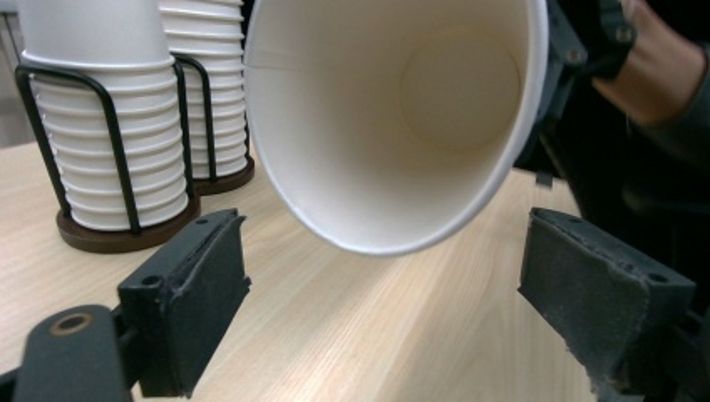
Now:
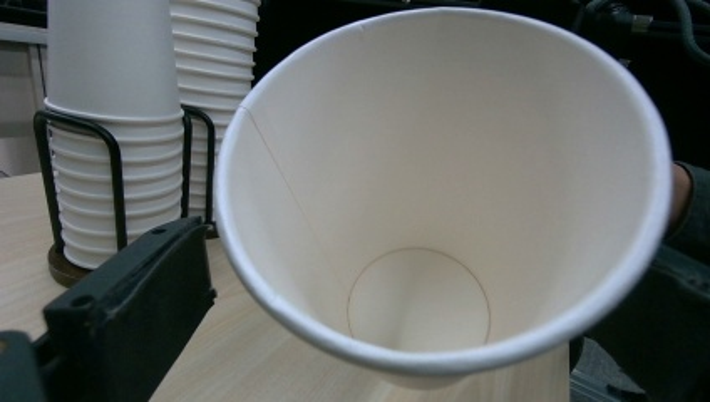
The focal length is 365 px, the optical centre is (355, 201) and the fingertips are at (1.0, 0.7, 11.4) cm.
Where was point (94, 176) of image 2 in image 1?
[90, 132]
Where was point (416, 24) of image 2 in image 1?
out of view
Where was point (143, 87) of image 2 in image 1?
[127, 31]
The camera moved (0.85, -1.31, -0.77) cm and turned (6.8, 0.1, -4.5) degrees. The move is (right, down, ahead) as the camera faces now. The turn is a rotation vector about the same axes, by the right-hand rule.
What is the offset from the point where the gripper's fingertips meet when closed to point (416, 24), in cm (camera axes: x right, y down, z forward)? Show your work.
Match in image 1: out of view, so can't triangulate
Depth ≈ 8.5 cm
Right of the camera = (x − centre x) × depth / focal length = (416 − 355) × 8.5 / 365 = 1.4 cm
Down from the camera = (y − centre y) × depth / focal length = (24 − 201) × 8.5 / 365 = -4.1 cm
Offset = (right, down, depth) − fingertips = (1.4, -4.1, 8.5) − (1.0, 0.7, 11.4) = (0.4, -4.8, -2.9) cm
Between the fingers? no
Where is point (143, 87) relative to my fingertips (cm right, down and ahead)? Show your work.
Match in image 1: (127, 31)
Lens distortion: small, but the shift is too small to rely on once the turn is undone
Depth ≈ 24.4 cm
Right of the camera ≈ -14.3 cm
Down from the camera ≈ -7.7 cm
Offset = (right, down, depth) − fingertips = (-14.3, -7.7, 24.4) − (1.0, 0.7, 11.4) = (-15.3, -8.4, 13.0) cm
Between the fingers? no
